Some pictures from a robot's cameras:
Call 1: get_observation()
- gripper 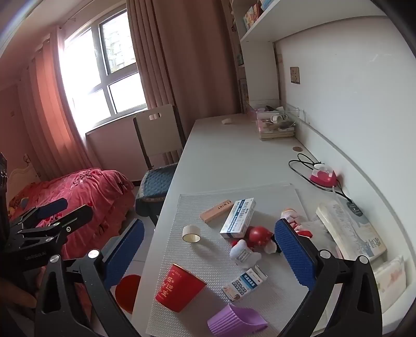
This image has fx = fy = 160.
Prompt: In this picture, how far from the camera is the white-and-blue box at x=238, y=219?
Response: Approx. 34.7 centimeters

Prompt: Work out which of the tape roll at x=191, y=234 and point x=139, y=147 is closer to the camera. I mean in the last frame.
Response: The tape roll at x=191, y=234

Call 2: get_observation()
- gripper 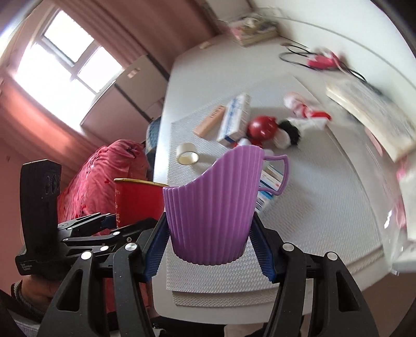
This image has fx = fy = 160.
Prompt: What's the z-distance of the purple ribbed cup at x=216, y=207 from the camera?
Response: Approx. 7.3 centimeters

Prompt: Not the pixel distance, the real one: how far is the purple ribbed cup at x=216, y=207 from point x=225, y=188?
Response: Approx. 1.0 centimeters

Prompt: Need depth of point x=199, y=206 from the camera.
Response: Approx. 7.4 centimeters

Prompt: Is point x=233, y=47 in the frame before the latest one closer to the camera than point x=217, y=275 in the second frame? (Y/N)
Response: N

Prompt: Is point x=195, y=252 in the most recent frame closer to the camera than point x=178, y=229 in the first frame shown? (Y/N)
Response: Y

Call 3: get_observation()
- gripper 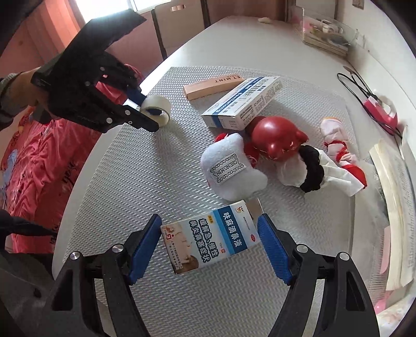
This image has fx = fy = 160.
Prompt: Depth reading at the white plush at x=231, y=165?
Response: Approx. 12.9 centimeters

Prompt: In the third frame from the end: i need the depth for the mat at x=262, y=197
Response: Approx. 42.8 centimeters

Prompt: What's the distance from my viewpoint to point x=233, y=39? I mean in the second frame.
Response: Approx. 59.3 centimeters

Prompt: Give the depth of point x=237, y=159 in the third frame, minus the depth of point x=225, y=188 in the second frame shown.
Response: 5.8 centimeters

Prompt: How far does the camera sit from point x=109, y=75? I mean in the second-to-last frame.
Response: Approx. 114.2 centimeters

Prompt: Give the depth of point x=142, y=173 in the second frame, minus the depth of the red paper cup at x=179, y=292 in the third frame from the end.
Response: 119.5 centimeters

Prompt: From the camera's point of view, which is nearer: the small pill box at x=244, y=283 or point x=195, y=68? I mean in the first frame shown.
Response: The small pill box at x=244, y=283

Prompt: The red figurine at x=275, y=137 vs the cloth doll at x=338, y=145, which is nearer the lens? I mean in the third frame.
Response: The red figurine

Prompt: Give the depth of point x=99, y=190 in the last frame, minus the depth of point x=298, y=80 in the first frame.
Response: -38.2 centimeters

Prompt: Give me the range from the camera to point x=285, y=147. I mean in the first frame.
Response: Approx. 63.5 centimeters

